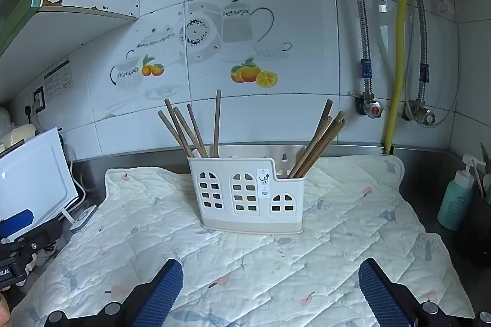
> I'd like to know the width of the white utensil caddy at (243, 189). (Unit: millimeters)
187 mm.
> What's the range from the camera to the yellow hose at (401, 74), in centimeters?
37.3 cm.
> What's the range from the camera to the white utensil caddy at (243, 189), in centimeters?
36.9 cm.
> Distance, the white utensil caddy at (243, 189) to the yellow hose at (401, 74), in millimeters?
402 mm.
